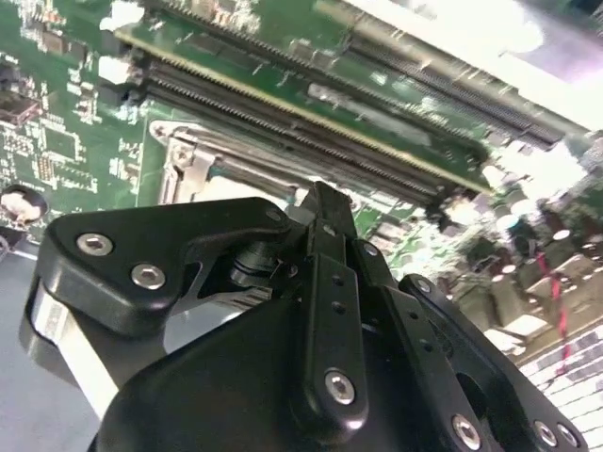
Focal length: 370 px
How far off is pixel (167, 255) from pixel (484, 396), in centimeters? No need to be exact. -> Around 9 centimeters.
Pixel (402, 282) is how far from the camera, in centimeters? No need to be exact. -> Around 12 centimeters.
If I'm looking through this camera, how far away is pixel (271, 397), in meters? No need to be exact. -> Around 0.07 meters.
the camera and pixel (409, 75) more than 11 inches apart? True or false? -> False.
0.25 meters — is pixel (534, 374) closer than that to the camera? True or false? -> True.
